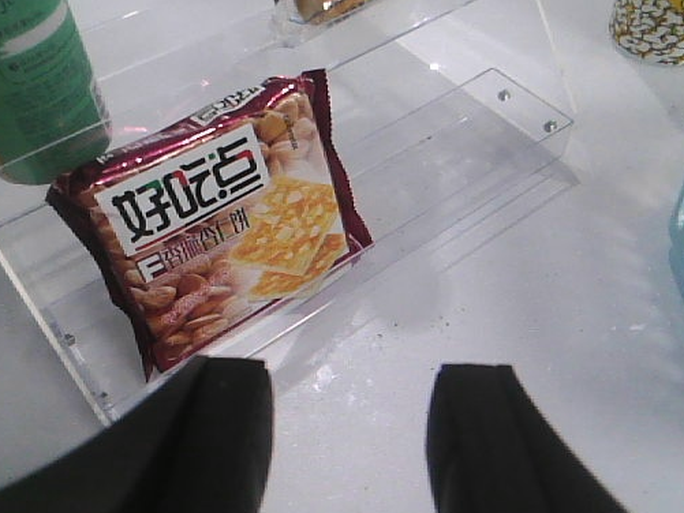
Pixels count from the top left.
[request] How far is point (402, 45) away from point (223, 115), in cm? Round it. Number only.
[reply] 29
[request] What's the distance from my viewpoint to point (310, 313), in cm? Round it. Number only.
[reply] 40
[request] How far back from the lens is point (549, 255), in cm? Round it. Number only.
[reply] 42
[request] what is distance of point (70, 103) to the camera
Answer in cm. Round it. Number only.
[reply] 31
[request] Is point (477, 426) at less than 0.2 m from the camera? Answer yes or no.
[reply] yes
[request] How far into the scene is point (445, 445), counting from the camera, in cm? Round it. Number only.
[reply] 10
